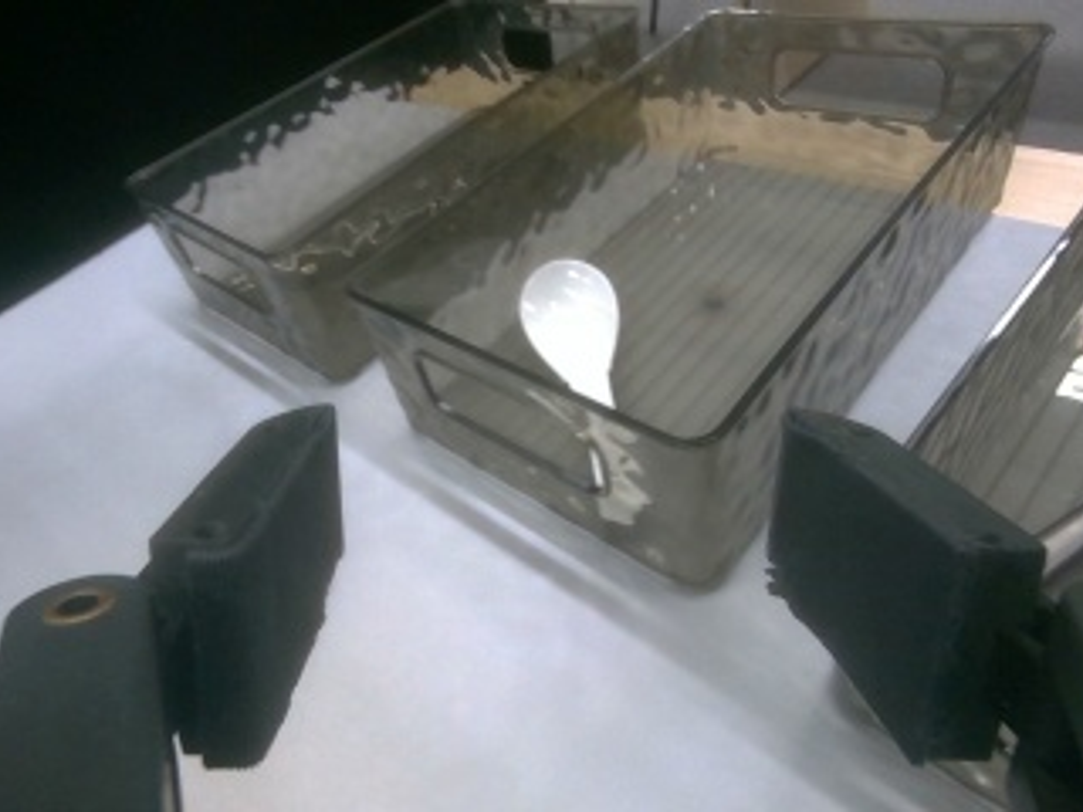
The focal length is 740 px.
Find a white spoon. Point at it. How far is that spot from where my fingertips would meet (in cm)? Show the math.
Where the fingertips would meet: at (548, 449), depth ≈ 11.2 cm
White spoon: at (566, 296), depth ≈ 32.6 cm
Forward = object depth - fingertip depth = 32.6 - 11.2 = 21.4 cm
Right of the fingertips ≈ 2.5 cm
Down from the fingertips ≈ -5.5 cm
Straight-line distance = sqrt(forward^2 + right^2 + down^2) = sqrt(21.4^2 + 2.5^2 + (-5.5)^2) = 22.2 cm
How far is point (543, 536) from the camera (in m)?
0.268
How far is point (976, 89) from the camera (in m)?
0.320
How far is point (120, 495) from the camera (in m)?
0.337
